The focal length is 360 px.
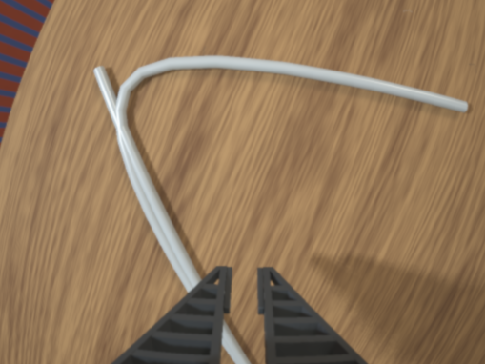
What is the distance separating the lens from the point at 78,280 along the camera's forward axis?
0.213 m

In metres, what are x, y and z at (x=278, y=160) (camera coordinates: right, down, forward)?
(0.020, -0.012, 0.196)

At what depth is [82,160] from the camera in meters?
0.206

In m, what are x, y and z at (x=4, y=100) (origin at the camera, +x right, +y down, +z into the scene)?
(-0.450, -0.148, 0.573)

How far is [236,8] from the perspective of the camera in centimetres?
19.0

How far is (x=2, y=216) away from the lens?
0.215m

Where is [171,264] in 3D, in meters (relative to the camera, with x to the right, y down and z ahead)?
(-0.040, 0.047, 0.200)

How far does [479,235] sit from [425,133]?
0.074m

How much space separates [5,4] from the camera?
462 millimetres

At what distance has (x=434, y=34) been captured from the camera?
0.595ft

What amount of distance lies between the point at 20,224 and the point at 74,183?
5.6 cm

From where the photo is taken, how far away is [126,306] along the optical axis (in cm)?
21.2

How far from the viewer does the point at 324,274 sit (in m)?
0.199

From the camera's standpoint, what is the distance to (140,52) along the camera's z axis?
0.646 feet
